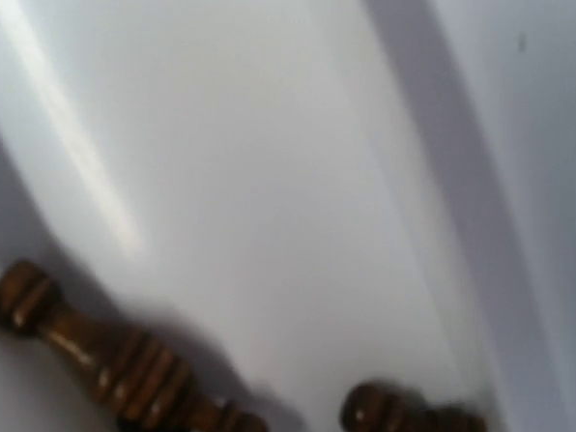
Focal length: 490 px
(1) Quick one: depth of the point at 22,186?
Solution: 8.4 centimeters
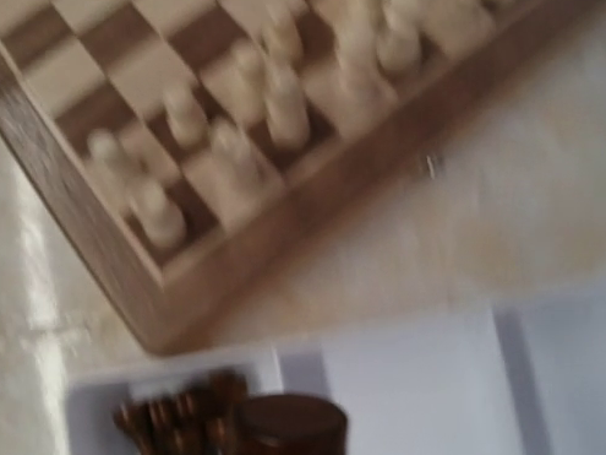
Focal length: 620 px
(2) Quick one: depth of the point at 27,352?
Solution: 25.6 centimeters
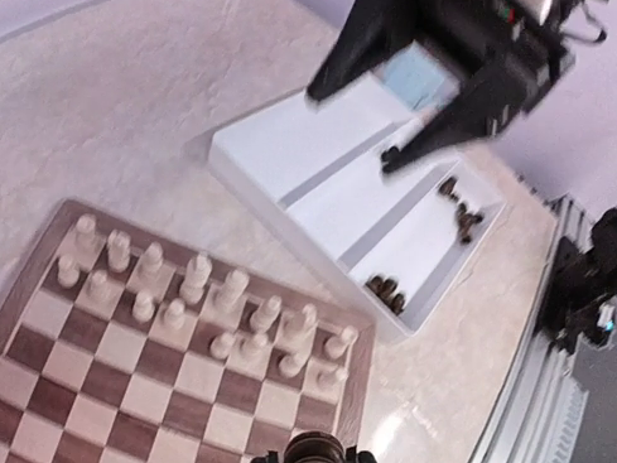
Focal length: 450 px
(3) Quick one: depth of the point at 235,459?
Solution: 27.8 centimeters
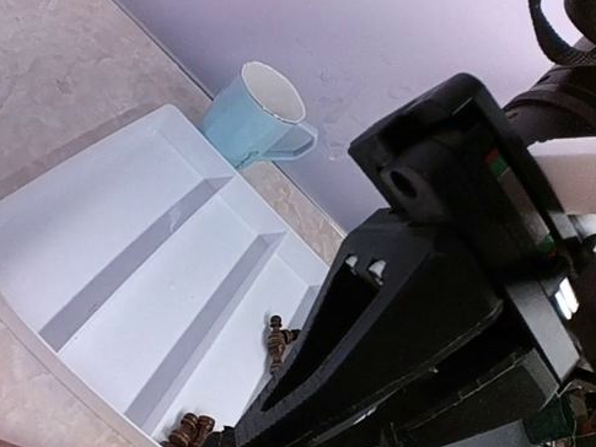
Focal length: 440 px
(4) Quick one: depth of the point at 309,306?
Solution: 45.9 centimeters
